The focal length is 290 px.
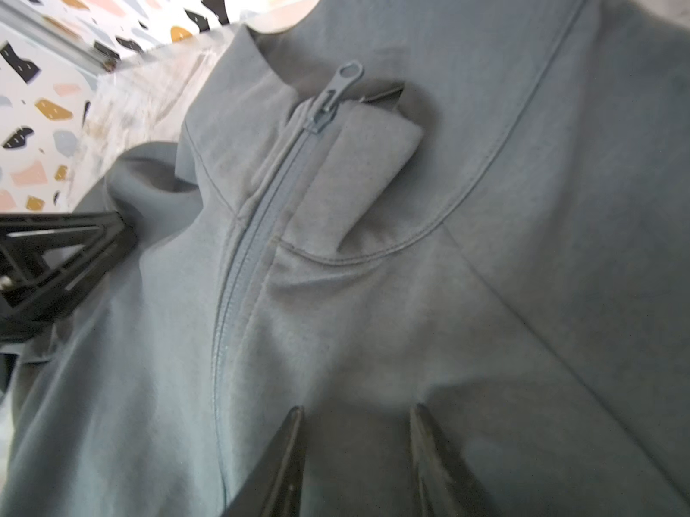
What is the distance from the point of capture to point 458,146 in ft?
0.314

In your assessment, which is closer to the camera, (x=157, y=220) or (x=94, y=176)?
(x=157, y=220)

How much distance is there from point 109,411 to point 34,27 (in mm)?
570

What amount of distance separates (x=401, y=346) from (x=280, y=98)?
0.111m

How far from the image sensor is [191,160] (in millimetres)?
168

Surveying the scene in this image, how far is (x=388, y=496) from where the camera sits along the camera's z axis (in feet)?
0.265

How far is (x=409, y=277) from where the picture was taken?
0.093m

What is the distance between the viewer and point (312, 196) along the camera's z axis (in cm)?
10.3

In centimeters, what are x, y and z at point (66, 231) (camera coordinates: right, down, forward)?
(-18.2, -1.7, 19.9)

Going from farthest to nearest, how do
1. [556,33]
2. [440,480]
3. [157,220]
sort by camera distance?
[157,220], [556,33], [440,480]

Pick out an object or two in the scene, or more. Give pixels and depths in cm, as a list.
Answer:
- jacket (533, 268): 7.8 cm

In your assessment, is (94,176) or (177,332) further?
(94,176)

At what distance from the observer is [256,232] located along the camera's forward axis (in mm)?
108

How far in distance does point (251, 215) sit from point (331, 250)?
0.036 meters

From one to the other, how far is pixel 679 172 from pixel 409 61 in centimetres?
9.2

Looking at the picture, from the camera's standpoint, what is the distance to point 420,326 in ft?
0.286

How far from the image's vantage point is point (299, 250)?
10.0cm

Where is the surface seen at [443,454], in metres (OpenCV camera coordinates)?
(0.024, 0.045, 0.070)
